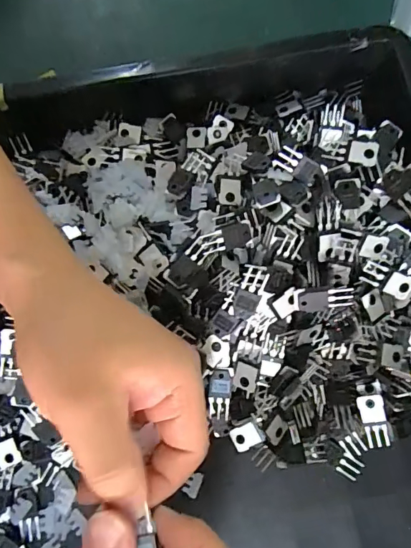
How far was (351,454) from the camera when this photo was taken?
0.30 m

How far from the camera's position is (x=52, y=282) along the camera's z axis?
0.663 ft

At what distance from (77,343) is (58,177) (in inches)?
6.99

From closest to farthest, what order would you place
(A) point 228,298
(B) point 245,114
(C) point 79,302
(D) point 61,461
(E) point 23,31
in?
(C) point 79,302
(A) point 228,298
(D) point 61,461
(B) point 245,114
(E) point 23,31

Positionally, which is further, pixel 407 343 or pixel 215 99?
pixel 215 99

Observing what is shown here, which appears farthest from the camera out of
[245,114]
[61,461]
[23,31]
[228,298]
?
[23,31]

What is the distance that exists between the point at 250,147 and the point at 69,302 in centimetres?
17.6

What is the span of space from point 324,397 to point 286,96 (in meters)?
0.23

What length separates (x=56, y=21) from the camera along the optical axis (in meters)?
0.42

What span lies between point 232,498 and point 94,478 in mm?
157

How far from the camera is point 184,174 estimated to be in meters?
0.29

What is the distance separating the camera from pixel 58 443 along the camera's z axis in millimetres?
300

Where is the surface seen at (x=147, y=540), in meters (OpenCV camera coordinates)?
(-0.026, 0.119, 0.194)

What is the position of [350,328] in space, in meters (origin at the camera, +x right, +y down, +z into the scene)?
(0.090, 0.034, 0.268)

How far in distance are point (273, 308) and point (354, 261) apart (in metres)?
0.06

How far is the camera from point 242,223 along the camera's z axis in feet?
0.90

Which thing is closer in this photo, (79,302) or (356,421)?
(79,302)

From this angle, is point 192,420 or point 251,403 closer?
point 192,420

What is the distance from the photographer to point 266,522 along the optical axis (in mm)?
295

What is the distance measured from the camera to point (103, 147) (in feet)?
1.08

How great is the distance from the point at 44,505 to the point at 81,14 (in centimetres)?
42.8

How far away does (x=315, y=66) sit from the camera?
1.054ft

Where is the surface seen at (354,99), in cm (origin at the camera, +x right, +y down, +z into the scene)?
(11.8, -13.9, 34.3)
